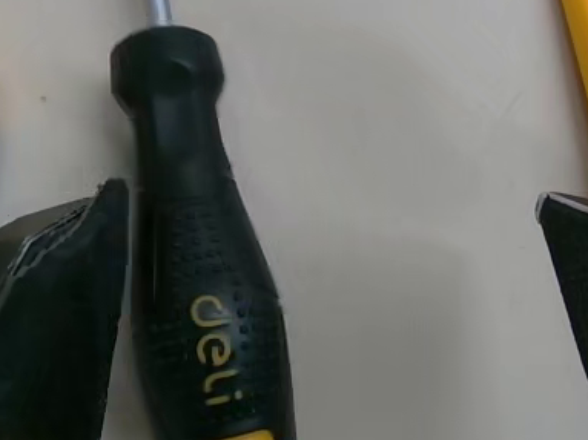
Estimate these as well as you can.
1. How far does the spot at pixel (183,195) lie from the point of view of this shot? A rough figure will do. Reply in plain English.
About 109 mm.
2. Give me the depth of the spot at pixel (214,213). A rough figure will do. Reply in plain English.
109 mm, roughly.
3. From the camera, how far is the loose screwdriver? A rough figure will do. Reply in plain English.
102 mm, roughly.
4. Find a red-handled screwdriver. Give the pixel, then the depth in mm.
I can't find the red-handled screwdriver in this picture.
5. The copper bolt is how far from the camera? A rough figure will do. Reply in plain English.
No copper bolt in view, so I can't say.
